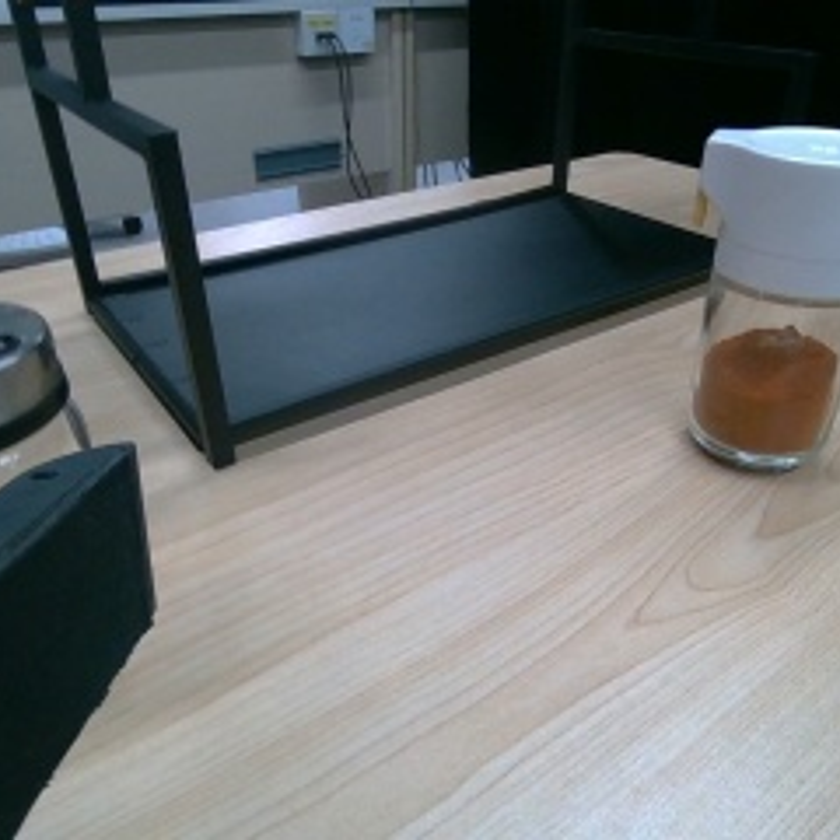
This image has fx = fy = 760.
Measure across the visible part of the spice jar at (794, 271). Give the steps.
Real span ~ 13.9 cm
Edge pixels: (770, 470), (813, 126)
Span in pixels = sqrt((813 - 770)**2 + (470 - 126)**2) = 347 px
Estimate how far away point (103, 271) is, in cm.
54.9
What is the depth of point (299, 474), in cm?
33.4
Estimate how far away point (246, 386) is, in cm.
39.2
